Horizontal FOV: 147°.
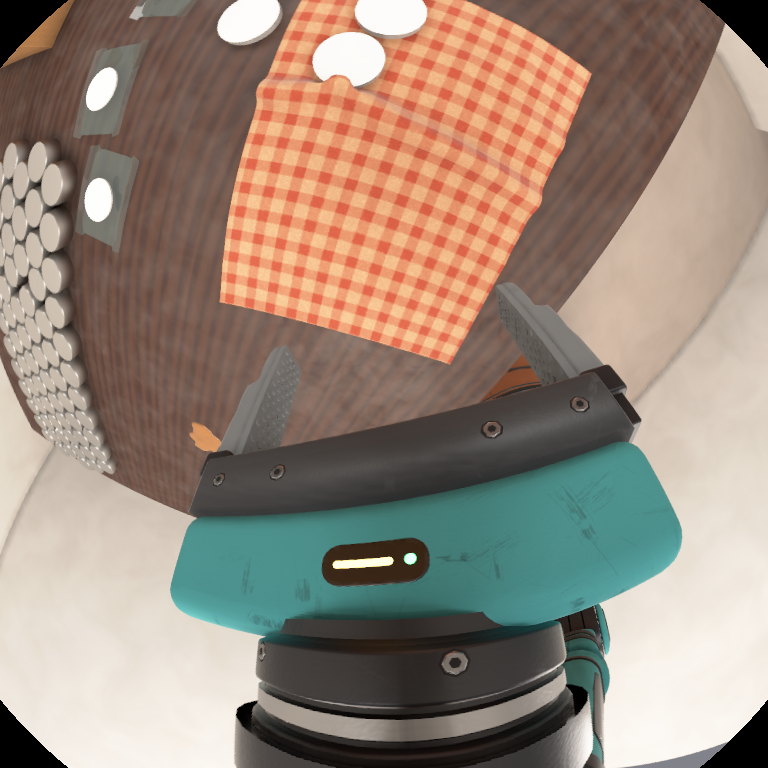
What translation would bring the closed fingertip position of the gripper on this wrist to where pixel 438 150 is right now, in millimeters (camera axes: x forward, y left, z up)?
(74, -48, 197)

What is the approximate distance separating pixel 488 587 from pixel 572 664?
0.31 meters

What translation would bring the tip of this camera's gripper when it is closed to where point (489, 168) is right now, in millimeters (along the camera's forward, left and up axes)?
(81, -101, 186)

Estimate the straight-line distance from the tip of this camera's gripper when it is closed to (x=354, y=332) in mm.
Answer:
227

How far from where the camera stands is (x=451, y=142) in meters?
0.22

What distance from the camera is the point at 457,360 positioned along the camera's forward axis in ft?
1.32

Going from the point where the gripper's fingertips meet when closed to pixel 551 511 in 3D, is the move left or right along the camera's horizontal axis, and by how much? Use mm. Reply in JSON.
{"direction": "right", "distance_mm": 24}

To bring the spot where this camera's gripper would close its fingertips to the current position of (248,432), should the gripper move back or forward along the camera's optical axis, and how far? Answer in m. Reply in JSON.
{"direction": "back", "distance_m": 0.044}

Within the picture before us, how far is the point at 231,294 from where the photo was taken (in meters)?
0.33

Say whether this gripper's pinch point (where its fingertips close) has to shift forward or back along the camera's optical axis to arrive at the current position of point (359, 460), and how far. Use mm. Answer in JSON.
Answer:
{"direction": "back", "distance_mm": 87}

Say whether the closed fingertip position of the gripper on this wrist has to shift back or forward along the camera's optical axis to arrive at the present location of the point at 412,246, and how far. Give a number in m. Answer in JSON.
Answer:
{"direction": "forward", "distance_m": 0.151}

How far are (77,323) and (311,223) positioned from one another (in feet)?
1.56

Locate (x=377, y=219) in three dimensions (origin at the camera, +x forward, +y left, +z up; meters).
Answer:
(0.282, 0.007, 0.172)

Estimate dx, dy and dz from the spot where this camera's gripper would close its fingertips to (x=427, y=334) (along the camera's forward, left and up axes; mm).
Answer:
(225, -51, 35)

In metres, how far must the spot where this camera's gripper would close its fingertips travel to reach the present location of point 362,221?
0.20

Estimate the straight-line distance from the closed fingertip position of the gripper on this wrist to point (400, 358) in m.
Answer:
0.25

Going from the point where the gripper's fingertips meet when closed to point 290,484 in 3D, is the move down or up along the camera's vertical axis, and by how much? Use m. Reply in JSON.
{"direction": "down", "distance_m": 0.051}

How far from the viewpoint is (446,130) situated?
0.21 m

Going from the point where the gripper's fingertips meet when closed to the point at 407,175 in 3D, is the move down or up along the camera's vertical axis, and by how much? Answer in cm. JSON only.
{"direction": "up", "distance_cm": 18.3}

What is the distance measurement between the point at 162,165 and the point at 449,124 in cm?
32.0
